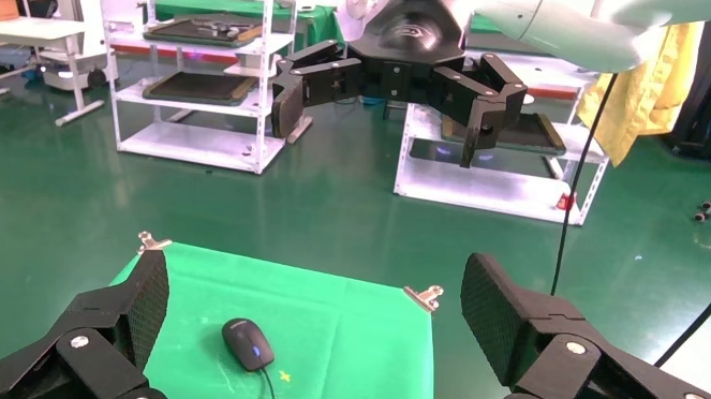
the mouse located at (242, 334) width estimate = 56 millimetres
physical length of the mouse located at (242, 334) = 90 millimetres
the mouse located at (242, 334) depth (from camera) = 724 millimetres
